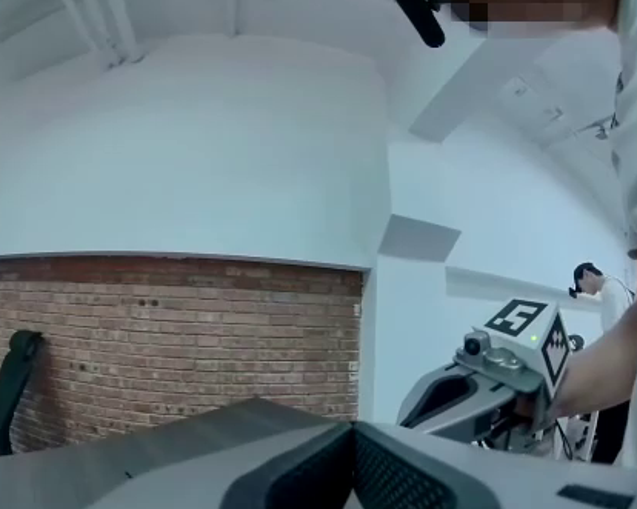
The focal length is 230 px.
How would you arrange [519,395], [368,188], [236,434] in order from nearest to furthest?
1. [519,395]
2. [236,434]
3. [368,188]

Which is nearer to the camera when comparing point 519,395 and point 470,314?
point 519,395

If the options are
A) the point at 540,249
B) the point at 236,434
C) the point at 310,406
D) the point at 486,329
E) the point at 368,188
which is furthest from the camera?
the point at 540,249

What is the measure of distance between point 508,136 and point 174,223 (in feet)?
8.481

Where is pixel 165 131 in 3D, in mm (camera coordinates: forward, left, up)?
(1129, 817, 688)

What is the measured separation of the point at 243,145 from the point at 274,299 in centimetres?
80.2

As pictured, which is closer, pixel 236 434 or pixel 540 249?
pixel 236 434

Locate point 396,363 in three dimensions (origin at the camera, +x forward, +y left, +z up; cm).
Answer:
(97.3, -36.6, -51.1)

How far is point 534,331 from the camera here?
5.95 inches

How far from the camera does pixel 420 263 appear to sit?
43.94 inches

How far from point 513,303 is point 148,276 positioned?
4.498 feet

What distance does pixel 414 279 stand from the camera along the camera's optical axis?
1090 millimetres

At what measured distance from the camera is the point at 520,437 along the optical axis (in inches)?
5.07

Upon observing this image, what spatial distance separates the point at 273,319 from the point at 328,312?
28.5cm

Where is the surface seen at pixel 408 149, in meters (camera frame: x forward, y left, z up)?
(1.095, -0.429, 0.535)

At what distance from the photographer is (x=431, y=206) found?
1.031 meters

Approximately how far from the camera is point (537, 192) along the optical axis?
5.175ft

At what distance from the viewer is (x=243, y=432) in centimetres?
61.9

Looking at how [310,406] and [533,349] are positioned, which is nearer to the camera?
[533,349]

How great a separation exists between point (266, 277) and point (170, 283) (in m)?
0.488

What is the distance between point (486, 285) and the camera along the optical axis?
4.436 feet

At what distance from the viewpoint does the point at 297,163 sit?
1.201 m

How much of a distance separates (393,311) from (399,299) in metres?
0.069
